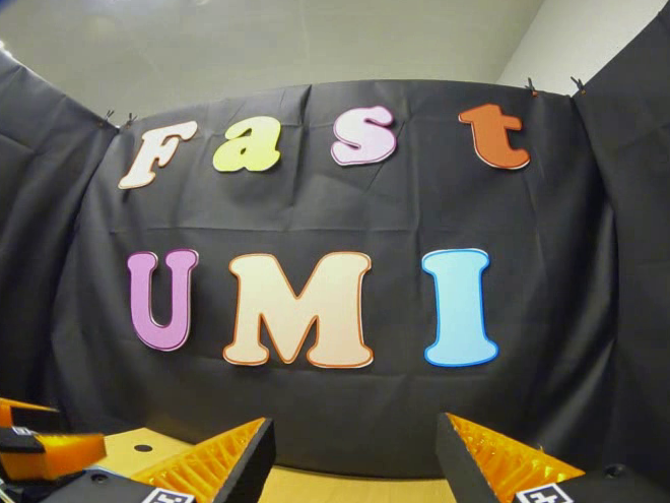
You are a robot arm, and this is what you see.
the spot at pixel x=154, y=98 distance to camera: 2.277 meters.
farther one between the spot at pixel x=397, y=382 and the spot at pixel x=296, y=207: The spot at pixel x=296, y=207.
camera depth of the spot at pixel x=615, y=150: 0.605 meters.
the spot at pixel x=165, y=325 z-depth: 0.768 meters.
which nearer the spot at pixel x=172, y=291 vs the spot at pixel x=324, y=495: The spot at pixel x=324, y=495.
true distance the spot at pixel x=397, y=382 to the spot at pixel x=154, y=98: 3.075 meters.
3D distance between the spot at pixel x=165, y=325 and the spot at pixel x=296, y=207: 0.502 meters.
